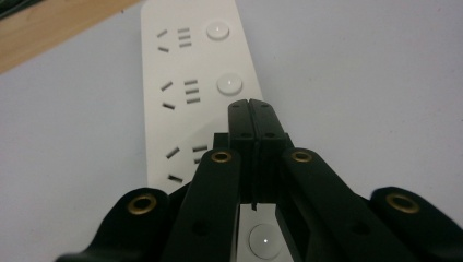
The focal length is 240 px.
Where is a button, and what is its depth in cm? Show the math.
Location: (228, 82)
Opposite edges: (217, 84), (241, 84)
Apparent span = 241 - 217 = 24 px
True span ~ 1.4 cm
Distance from the camera = focal length * true span / apparent span = 240 * 1.4 / 24 = 14.0 cm
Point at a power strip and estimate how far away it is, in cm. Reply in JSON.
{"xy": [200, 76], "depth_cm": 14.0}
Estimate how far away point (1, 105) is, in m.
0.18
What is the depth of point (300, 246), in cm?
6.7
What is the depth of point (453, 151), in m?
0.15
